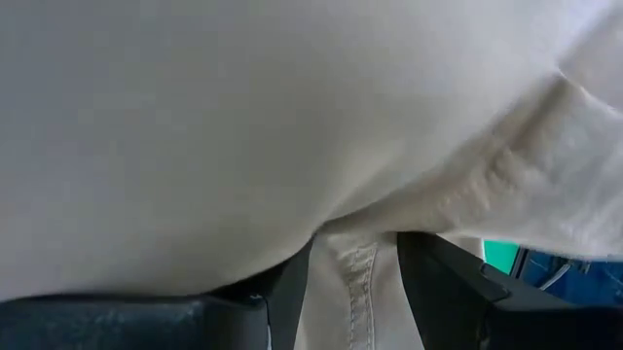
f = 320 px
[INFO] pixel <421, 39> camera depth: 8.3 centimeters
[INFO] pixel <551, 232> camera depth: 10.0 centimeters
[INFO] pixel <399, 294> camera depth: 10.9 centimeters
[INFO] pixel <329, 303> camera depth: 11.2 centimeters
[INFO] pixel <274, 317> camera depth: 6.4 centimeters
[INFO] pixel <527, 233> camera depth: 10.0 centimeters
